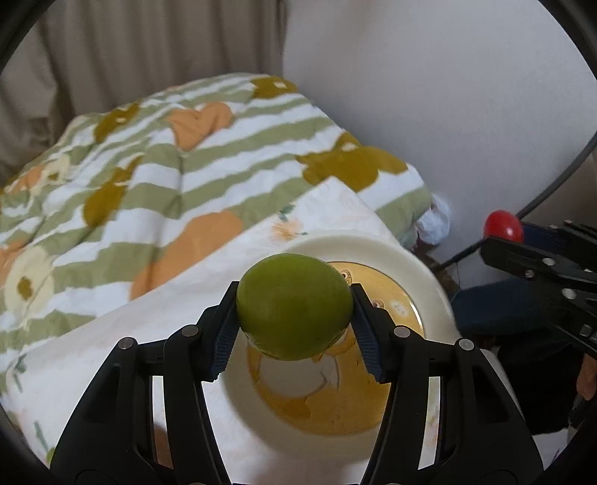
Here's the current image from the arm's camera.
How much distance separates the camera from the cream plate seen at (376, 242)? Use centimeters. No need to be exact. 20 cm
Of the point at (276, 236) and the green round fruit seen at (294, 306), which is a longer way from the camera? The point at (276, 236)
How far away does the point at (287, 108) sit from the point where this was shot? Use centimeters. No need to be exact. 68 cm
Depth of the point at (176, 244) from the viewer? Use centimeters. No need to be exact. 39 cm
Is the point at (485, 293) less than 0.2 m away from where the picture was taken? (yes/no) No
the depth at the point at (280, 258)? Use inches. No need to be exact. 4 in
